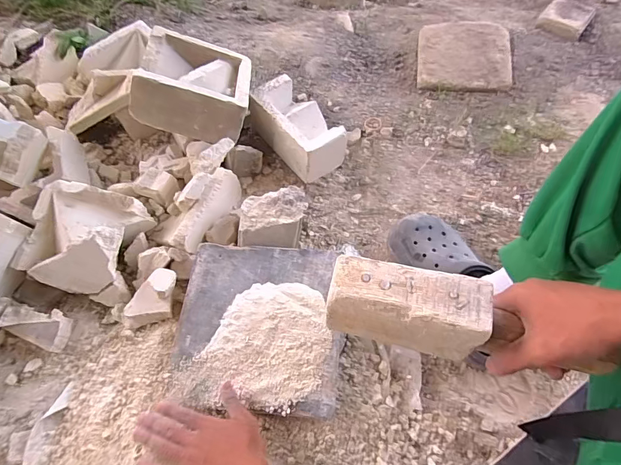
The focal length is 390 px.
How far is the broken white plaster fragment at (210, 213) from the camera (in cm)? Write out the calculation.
Opposite edges: (235, 175), (185, 251)
Real size ≈ 16.5 cm
Size in pixels = √((235 - 185)² + (251 - 175)²) = 91 px
Distance = focal length × real size / size in pixels = 390 × 16.5 / 91 = 70.7 cm
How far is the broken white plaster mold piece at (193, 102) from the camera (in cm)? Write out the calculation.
Opposite edges: (132, 72), (247, 110)
Real size ≈ 24.4 cm
Size in pixels = √((247 - 132)² + (110 - 72)²) = 121 px
Distance = focal length × real size / size in pixels = 390 × 24.4 / 121 = 78.6 cm
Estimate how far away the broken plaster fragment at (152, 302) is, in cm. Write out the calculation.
Opposite edges: (154, 270), (154, 322)
Real size ≈ 8.4 cm
Size in pixels = 322 - 270 = 52 px
Distance = focal length × real size / size in pixels = 390 × 8.4 / 52 = 63.0 cm
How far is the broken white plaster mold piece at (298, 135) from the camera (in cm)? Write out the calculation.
Opposite edges: (256, 87), (337, 168)
Real size ≈ 23.7 cm
Size in pixels = √((337 - 256)² + (168 - 87)²) = 115 px
Distance = focal length × real size / size in pixels = 390 × 23.7 / 115 = 80.4 cm
